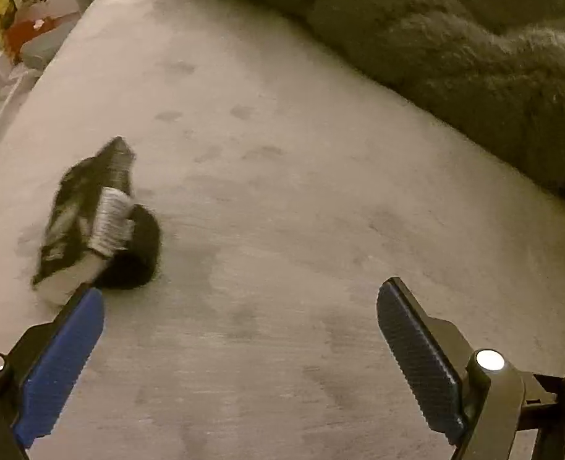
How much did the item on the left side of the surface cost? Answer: The photo can't show what it cost, so I can't tell.
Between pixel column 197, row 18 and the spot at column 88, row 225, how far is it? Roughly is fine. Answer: About 28 centimetres.
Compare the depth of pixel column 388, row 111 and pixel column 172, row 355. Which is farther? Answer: Pixel column 388, row 111.
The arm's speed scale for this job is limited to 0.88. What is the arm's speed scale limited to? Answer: 0.88
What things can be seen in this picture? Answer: Two gripper fingers, a crumpled-looking dark and pale item, a pale surface, dark textured material, and a partly visible reddish item
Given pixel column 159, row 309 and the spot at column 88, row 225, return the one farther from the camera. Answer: Pixel column 159, row 309.
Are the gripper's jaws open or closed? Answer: The gripper is open, with a wide gap between its jaws.
